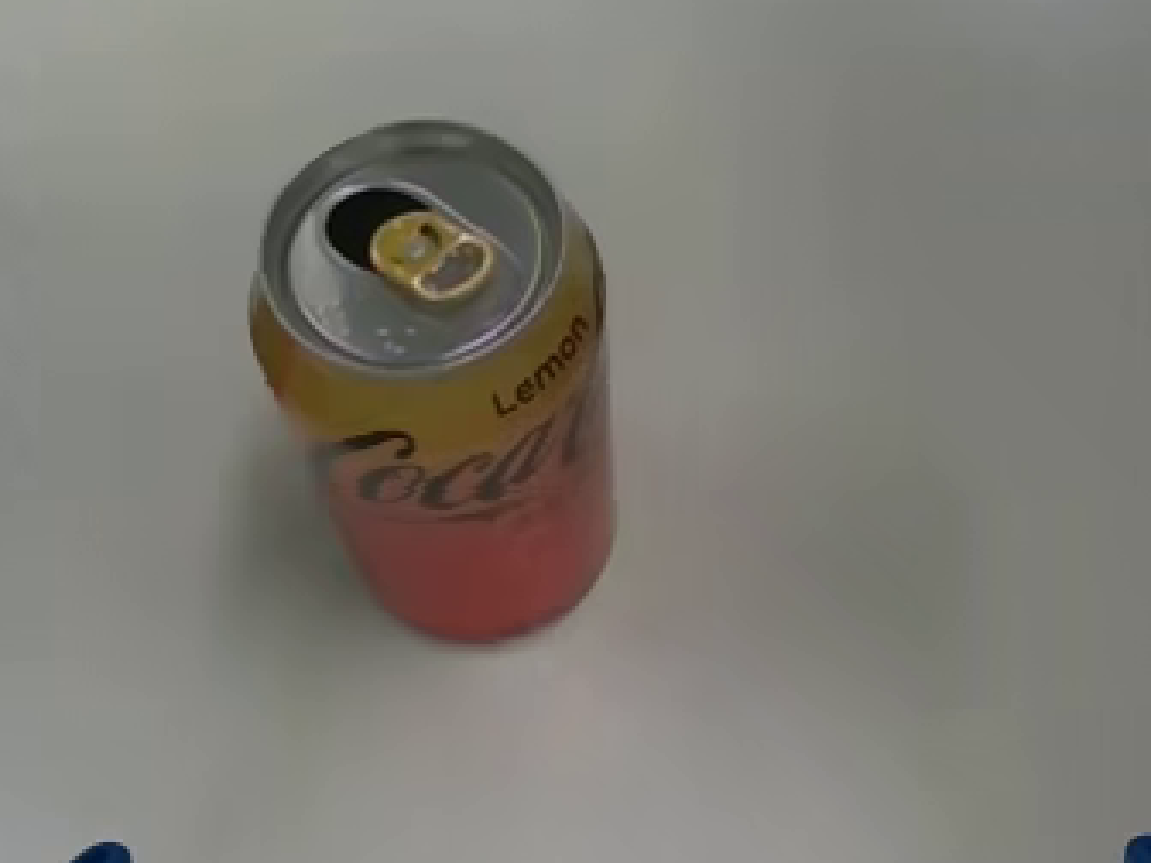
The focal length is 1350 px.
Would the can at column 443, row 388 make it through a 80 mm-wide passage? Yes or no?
yes
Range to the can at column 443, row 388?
roughly 22.5 cm
